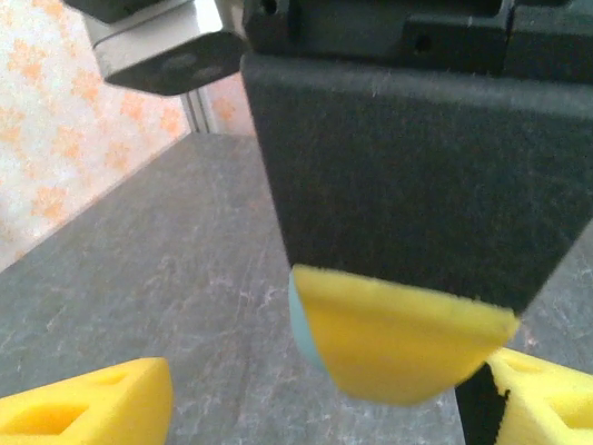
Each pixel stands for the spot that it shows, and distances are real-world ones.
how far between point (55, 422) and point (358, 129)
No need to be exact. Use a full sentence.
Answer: Point (55, 422) and point (358, 129) are 7 cm apart.
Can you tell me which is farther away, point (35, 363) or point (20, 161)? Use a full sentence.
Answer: Ranking point (35, 363) and point (20, 161) by depth, the farther comes out as point (20, 161).
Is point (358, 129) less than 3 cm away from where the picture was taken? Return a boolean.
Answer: False
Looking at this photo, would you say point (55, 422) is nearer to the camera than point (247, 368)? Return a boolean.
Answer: True
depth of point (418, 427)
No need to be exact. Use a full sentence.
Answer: The picture puts point (418, 427) at a depth of 34 cm.
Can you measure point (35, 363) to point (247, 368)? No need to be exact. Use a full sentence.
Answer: The estimated distance from point (247, 368) to point (35, 363) is 22 cm.
